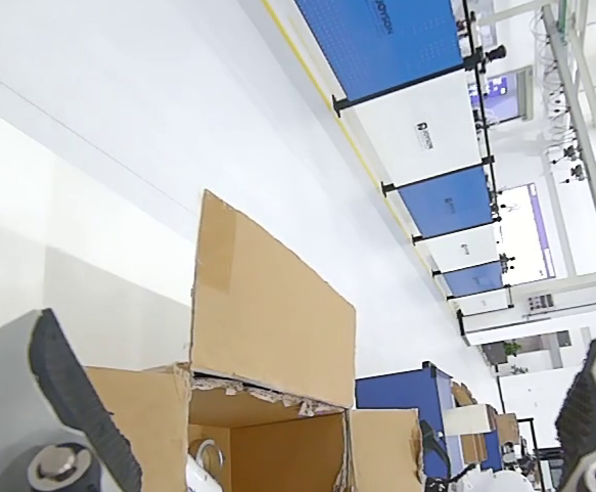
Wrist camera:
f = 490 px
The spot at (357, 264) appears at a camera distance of 11.8 ft.
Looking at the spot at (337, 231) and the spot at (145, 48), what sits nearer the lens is the spot at (145, 48).
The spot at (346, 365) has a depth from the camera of 1.8 ft.
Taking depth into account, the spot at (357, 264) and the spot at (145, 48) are 7.0 ft apart.
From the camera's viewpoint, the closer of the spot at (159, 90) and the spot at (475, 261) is the spot at (159, 90).
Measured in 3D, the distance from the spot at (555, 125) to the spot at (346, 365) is 23.2 ft.
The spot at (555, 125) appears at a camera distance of 21.3 ft.
